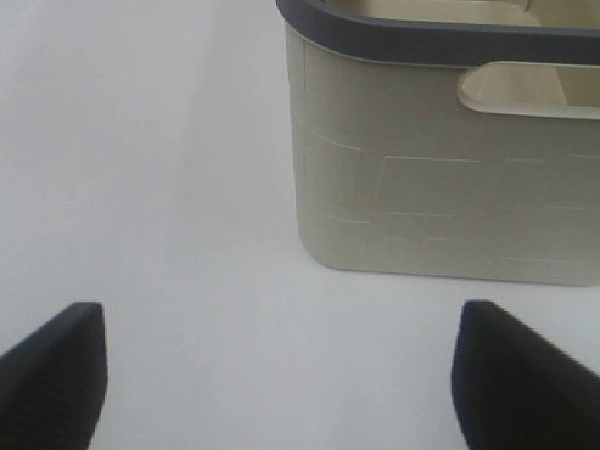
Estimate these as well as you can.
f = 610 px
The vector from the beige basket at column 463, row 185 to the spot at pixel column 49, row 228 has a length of 281 mm.
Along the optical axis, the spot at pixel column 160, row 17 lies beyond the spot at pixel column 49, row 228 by 144 mm.
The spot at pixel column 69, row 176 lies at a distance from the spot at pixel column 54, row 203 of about 26 mm.
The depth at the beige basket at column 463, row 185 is 318 mm.
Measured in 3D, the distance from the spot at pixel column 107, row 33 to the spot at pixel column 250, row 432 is 384 mm.
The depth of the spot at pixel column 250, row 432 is 352 mm.
